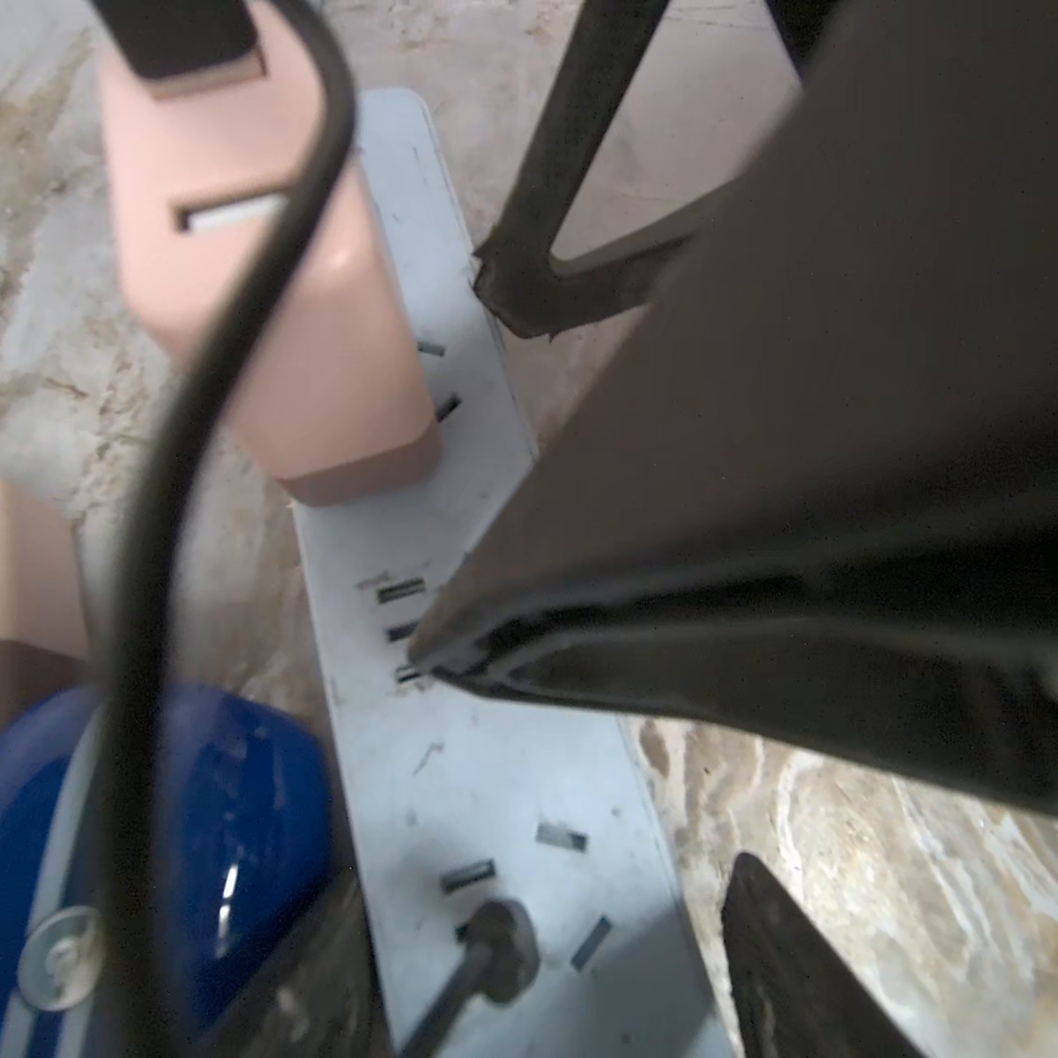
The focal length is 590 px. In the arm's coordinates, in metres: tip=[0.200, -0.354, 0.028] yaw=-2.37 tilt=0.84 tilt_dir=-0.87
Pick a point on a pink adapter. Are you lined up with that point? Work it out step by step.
Pink adapter: at (331, 413)
Where the gripper would land, going straight down: (554, 886)
Error right in the image ≈ -0.033 m
Error up in the image ≈ 0.058 m
Image right, in the arm's axes = (cos(yaw), sin(yaw)) = (cos(-2.37), sin(-2.37)) = (-0.717, -0.697)
Image up, in the arm's axes = (-sin(yaw), cos(yaw)) = (0.697, -0.717)
Move = error right · image right + error up · image up = -0.033 · (-0.717, -0.697) + 0.058 · (0.697, -0.717) = (0.064, -0.019) m
New position = tip + move = (0.200, -0.354) + (0.064, -0.019) = (0.264, -0.373) m
Distance to move = √(0.064² + (-0.019)²) = 0.067 m
Lined up (within 0.02 m)? 0.067 ≥ 0.02, so no
